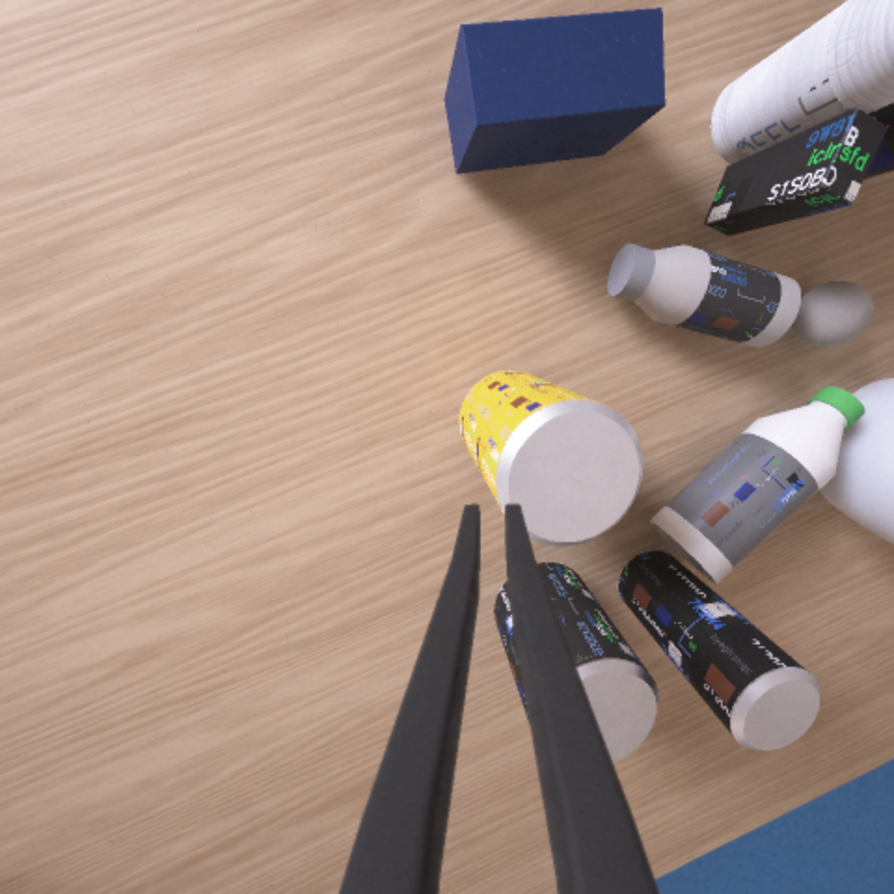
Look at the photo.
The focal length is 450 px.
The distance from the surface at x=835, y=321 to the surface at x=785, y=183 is 103 mm.
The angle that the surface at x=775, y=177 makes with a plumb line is 0°.
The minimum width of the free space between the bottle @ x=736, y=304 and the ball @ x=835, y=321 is 27 mm.
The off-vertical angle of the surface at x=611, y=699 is 90°.
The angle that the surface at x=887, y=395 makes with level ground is 80°.
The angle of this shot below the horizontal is 73°.
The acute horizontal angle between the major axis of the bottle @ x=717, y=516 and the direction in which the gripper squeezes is 43°.
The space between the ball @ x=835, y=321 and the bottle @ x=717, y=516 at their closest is 27 mm.
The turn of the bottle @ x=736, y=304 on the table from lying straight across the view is 11°.
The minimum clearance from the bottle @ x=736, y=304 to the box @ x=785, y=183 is 20 mm.
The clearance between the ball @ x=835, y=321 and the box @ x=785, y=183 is 65 mm.
